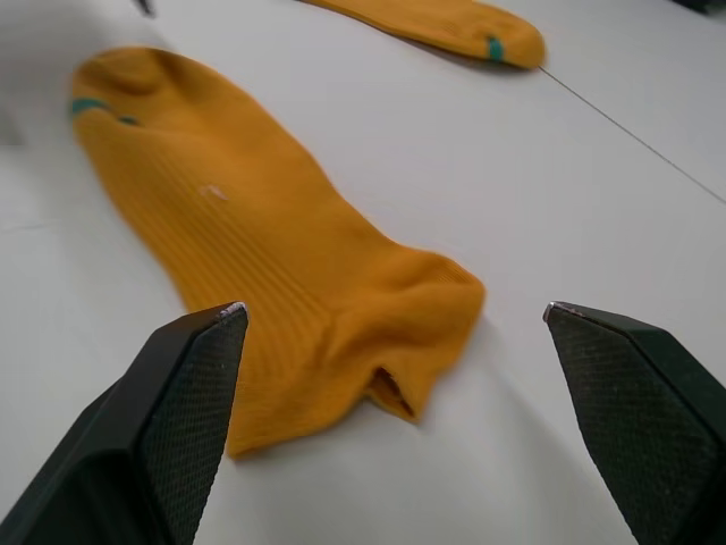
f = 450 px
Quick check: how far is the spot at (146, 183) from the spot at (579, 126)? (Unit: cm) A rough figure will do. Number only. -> 23
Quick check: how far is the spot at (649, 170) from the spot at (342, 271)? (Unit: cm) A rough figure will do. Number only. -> 18
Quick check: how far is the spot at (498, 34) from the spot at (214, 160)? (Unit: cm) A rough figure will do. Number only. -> 21
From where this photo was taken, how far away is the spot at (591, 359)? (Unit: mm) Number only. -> 85
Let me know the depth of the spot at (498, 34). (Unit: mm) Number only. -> 283
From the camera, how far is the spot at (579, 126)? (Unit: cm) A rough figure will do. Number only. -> 25
